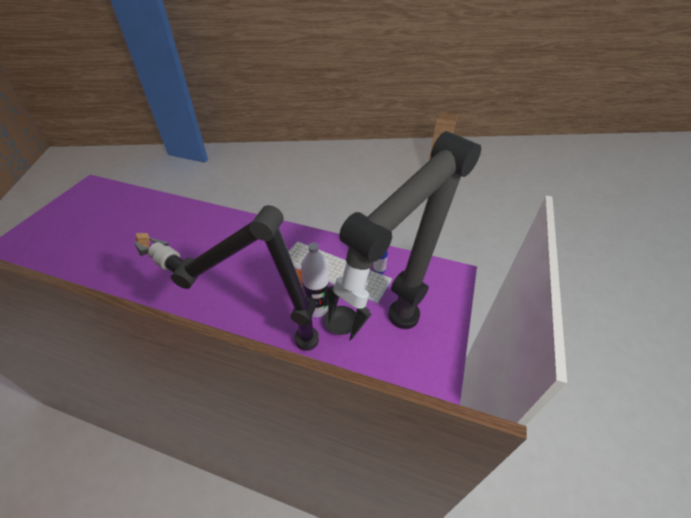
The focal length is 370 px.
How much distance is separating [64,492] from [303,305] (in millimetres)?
1625

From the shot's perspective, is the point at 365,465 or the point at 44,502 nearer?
the point at 365,465

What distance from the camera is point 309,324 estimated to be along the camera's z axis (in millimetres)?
1165

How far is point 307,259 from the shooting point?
45.74 inches

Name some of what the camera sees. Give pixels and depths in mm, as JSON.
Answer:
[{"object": "bowl", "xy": [341, 320], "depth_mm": 1321}, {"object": "bottle", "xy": [315, 278], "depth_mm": 1183}]

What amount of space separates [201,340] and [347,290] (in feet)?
1.17

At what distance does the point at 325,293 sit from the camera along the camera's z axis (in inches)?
49.54

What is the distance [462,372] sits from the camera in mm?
1195

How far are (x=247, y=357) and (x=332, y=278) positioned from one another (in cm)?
76.9

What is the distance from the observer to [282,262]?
3.196ft

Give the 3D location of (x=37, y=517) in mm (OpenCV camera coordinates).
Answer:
(-1360, 1143, 1653)

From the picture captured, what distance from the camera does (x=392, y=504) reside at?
1.09m

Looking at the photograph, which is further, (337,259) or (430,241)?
(337,259)

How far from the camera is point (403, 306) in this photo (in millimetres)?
1251

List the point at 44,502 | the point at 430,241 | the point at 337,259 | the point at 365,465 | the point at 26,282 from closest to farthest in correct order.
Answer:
the point at 26,282 < the point at 365,465 < the point at 430,241 < the point at 337,259 < the point at 44,502

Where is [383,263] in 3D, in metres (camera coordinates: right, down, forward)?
(0.148, 0.018, 1.439)

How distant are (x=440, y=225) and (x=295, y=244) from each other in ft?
2.33

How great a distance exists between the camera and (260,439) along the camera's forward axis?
105.6cm
